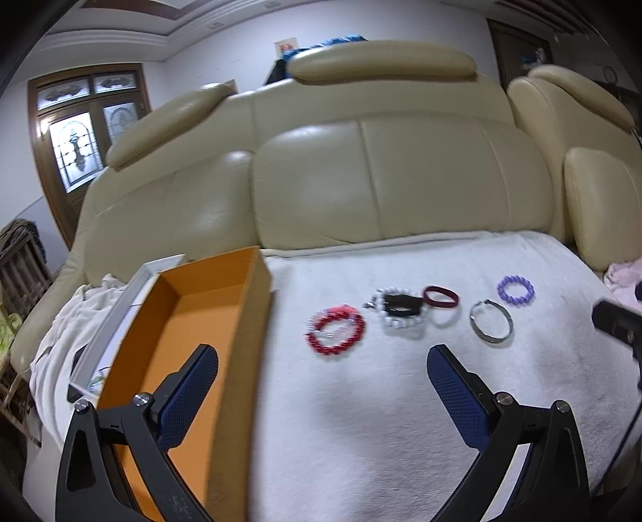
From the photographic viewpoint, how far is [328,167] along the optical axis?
42.0 centimetres

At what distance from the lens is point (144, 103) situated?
240.9 cm

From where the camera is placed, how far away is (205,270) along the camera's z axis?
0.361 meters

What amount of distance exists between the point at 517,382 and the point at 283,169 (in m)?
0.504

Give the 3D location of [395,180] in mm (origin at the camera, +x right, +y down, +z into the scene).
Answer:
(129, -163, 390)

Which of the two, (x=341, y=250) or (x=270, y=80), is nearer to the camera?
(x=341, y=250)

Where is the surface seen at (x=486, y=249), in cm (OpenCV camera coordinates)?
(27.8, -4.2, 34.3)

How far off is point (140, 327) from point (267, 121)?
21.35 inches

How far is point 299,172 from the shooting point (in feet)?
1.443

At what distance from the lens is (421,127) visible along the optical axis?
15.27 inches

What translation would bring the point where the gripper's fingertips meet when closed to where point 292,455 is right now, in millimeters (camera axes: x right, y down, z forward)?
(-24, 125, 44)

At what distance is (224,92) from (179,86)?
403.9 cm

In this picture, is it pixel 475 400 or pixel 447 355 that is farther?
pixel 447 355

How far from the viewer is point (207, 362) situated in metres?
0.097

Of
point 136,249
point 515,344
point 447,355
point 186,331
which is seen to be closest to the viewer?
point 447,355

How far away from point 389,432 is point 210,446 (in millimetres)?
147

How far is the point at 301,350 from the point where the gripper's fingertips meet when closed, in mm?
144

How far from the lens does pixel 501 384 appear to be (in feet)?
0.573

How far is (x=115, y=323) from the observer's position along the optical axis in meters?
0.362

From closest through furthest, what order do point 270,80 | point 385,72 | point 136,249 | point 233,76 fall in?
point 385,72, point 136,249, point 270,80, point 233,76

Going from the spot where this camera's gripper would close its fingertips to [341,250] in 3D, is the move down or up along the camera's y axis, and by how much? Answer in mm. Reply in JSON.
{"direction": "up", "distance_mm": 78}

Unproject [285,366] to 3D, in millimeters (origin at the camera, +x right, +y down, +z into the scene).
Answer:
(-37, 98, 251)

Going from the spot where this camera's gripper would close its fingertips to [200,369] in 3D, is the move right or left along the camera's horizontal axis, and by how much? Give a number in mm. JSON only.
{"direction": "left", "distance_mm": 50}

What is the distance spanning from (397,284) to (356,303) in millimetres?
64

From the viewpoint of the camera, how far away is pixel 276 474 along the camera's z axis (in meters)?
0.162

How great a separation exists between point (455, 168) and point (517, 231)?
0.186 metres

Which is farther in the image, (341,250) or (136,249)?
(136,249)
